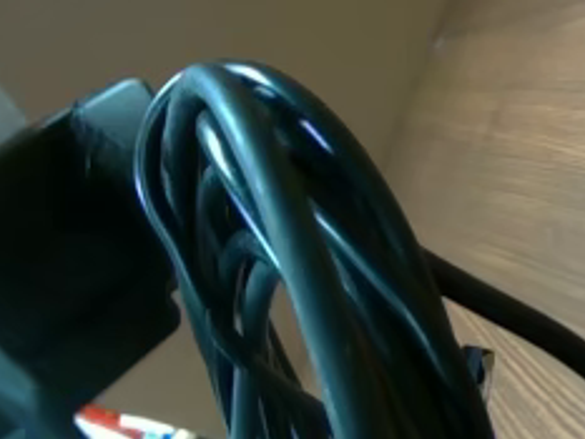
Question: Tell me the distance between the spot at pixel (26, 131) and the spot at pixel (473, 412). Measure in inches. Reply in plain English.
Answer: The Euclidean distance from the spot at pixel (26, 131) to the spot at pixel (473, 412) measures 6.7 in.

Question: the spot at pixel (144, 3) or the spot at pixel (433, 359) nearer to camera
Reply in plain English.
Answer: For the spot at pixel (144, 3) versus the spot at pixel (433, 359), closer to the camera is the spot at pixel (433, 359).

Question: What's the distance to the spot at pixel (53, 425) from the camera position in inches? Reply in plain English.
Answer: From where the picture was taken, the spot at pixel (53, 425) is about 6.7 in away.

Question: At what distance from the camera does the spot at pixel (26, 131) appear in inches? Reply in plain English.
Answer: The spot at pixel (26, 131) sits 8.9 in from the camera.

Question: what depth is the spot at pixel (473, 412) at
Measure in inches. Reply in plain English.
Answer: The distance from the camera to the spot at pixel (473, 412) is 3.4 in.

